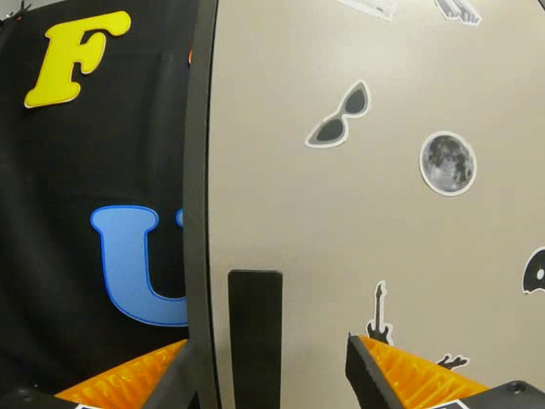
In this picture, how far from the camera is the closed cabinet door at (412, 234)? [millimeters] 204 millimeters
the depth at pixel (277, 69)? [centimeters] 20.3 centimeters
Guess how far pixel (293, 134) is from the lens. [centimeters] 20.3 centimeters
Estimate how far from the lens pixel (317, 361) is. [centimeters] 20.0 centimeters
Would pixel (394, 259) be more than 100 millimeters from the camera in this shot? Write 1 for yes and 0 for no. 1
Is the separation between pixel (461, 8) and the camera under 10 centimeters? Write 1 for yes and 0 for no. 0
